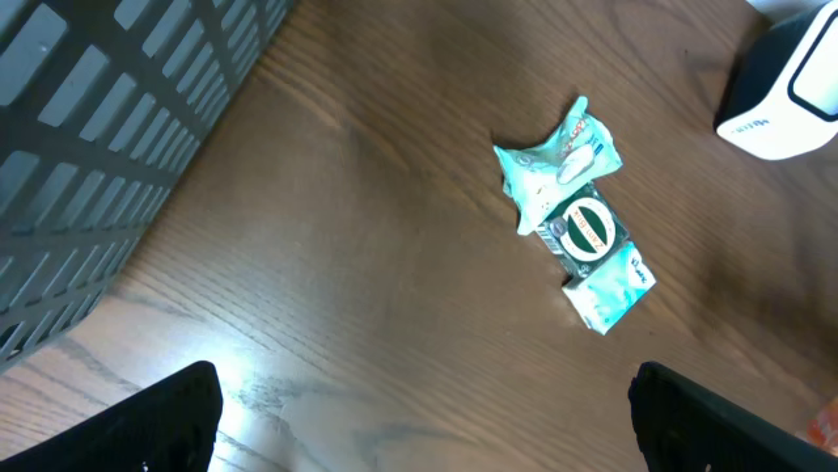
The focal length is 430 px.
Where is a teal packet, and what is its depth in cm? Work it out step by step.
Pixel: (547, 169)
Opposite edges: (506, 193), (610, 132)
Size in pixels = √((610 - 506)² + (193 - 132)²) = 121 px
Physical size ≈ 10.8 cm
Depth = focal length · physical size / size in pixels = 430 · 10.8 / 121 = 38.4 cm
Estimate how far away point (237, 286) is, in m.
0.330
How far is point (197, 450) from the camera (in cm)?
8.9
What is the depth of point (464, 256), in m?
0.374
